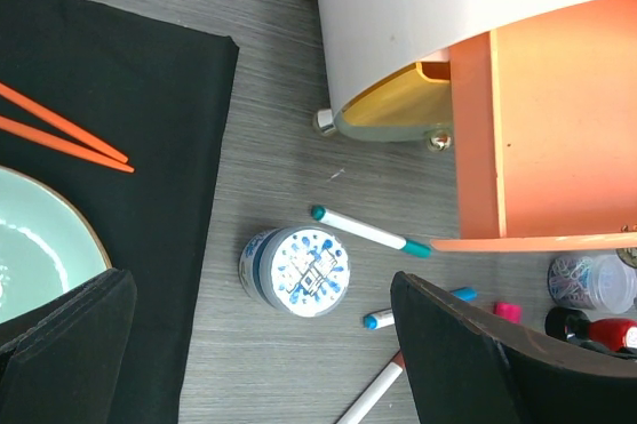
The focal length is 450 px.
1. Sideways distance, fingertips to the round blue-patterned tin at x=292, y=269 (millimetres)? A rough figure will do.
18mm to the right
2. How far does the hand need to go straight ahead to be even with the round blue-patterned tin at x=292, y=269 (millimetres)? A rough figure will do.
Approx. 91mm
